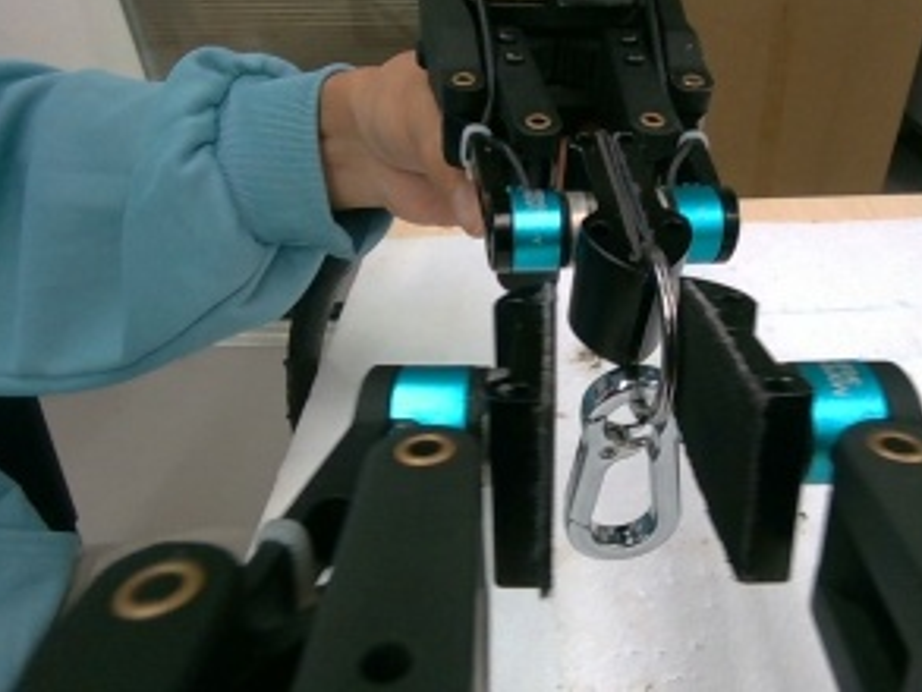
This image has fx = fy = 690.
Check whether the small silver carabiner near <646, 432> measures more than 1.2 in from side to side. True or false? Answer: false
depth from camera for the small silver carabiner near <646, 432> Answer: 11.8 cm
